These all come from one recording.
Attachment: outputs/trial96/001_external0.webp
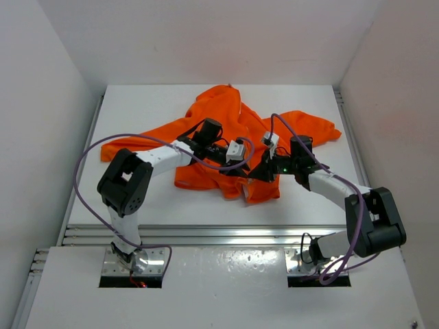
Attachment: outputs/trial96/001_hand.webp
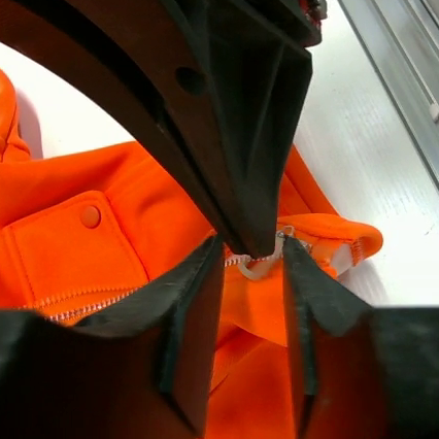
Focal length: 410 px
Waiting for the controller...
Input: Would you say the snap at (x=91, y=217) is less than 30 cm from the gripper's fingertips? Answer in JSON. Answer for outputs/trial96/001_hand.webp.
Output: {"result": true}
